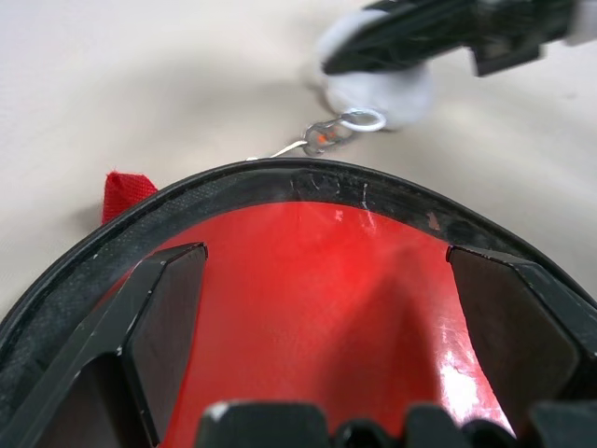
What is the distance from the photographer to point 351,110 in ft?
0.596

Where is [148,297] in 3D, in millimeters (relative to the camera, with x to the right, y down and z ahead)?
(-28, 13, 68)

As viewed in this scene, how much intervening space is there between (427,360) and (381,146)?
0.120 meters

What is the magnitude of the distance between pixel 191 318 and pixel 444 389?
71 mm

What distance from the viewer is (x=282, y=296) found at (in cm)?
11.0

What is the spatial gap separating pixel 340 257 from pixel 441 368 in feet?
0.145

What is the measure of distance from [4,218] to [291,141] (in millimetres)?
117

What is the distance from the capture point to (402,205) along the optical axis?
140 mm

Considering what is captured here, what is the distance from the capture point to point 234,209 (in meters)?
0.125

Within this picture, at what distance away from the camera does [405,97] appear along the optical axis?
17.9 centimetres

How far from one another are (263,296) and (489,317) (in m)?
0.060

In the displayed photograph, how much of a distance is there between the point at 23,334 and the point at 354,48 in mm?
160

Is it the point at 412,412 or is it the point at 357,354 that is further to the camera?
the point at 357,354

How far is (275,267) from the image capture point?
11.6cm

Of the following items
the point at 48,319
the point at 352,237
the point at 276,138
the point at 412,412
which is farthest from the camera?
the point at 276,138

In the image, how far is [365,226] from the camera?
0.432 feet

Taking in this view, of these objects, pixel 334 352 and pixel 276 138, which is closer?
pixel 334 352

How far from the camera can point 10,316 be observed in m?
0.084

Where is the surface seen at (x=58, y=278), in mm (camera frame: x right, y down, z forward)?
(-61, 13, 93)

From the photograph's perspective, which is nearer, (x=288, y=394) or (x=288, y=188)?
(x=288, y=394)

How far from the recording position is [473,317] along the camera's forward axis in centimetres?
9.3

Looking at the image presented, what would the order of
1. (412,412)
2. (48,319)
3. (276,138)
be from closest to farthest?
1. (412,412)
2. (48,319)
3. (276,138)

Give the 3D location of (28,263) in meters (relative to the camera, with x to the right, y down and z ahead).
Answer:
(-0.084, 0.011, 0.113)
